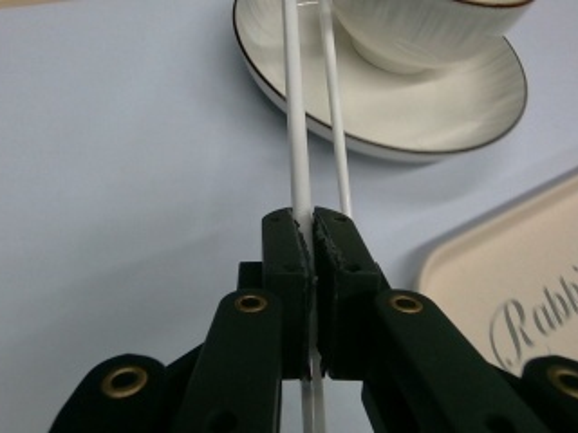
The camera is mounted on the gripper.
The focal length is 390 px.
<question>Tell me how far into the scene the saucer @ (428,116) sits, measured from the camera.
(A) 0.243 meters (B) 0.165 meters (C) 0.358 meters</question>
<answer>A</answer>
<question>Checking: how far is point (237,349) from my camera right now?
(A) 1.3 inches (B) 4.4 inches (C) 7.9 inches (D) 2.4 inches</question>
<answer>D</answer>
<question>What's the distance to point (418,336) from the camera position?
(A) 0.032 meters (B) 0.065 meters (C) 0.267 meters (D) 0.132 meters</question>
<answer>B</answer>
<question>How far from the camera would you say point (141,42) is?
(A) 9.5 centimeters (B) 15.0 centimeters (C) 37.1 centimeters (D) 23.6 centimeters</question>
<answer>D</answer>
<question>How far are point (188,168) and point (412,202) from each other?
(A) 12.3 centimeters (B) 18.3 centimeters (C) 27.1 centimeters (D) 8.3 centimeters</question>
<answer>A</answer>
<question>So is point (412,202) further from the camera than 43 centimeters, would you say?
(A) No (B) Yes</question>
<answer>A</answer>
